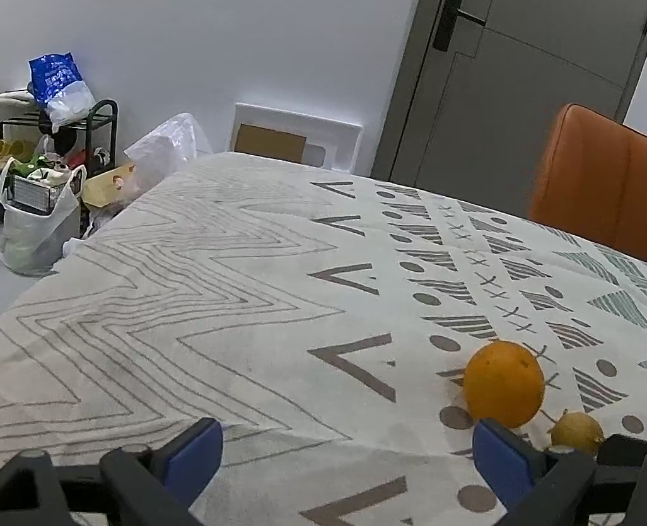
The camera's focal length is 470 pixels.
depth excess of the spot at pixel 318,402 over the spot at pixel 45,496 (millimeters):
128
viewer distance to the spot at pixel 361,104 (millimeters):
1564
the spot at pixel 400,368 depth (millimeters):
222
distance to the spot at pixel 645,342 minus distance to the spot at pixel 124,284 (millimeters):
66
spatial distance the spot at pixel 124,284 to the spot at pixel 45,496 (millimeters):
183
